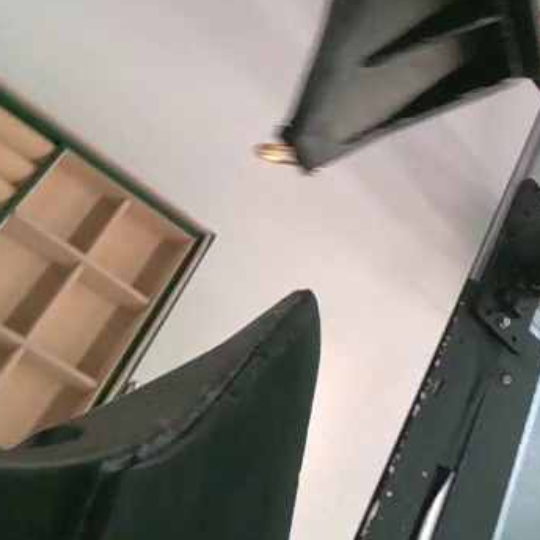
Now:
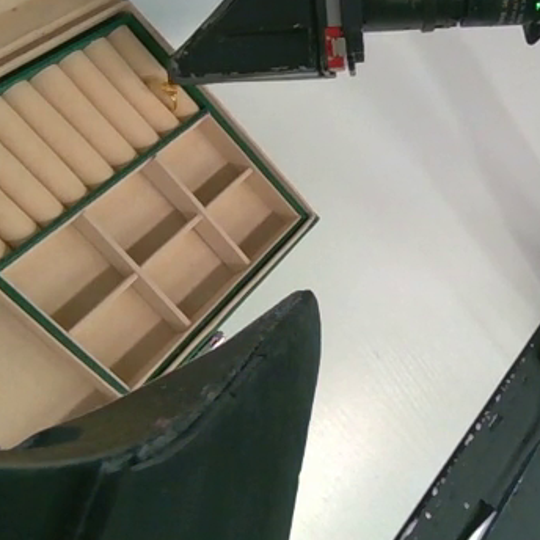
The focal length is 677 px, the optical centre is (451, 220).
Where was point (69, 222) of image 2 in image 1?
out of view
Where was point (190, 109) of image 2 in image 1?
[45, 148]
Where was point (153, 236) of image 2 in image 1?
[32, 298]
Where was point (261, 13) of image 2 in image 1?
moved
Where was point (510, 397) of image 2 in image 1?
[450, 359]
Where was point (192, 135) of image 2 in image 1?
[53, 177]
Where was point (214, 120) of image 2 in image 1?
[75, 154]
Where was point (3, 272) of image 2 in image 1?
out of view
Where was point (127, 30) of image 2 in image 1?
out of view
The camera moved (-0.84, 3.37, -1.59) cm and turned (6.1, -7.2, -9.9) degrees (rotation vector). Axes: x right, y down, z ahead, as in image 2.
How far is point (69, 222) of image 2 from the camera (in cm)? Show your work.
Match in image 1: out of view, so can't triangulate
Estimated depth ≈ 33.3 cm
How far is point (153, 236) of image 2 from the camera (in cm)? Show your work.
Match in image 1: (32, 298)
Lens distortion: small
Corrected for the turn = (32, 298) rotated by (-6.1, 7.2, 9.9) degrees = (125, 301)
Disparity in y = 301 - 236 = 65 px
Pixels from centre = 301 - 220 = 81 px
Depth = (focal length * move down - pixels from centre * move ahead) / disparity = (677 * 3.37 - 81 * (-1.59)) / 65 = (2281.49 - (-128.79)) / 65 = 2410.28 / 65 = 37.1 cm
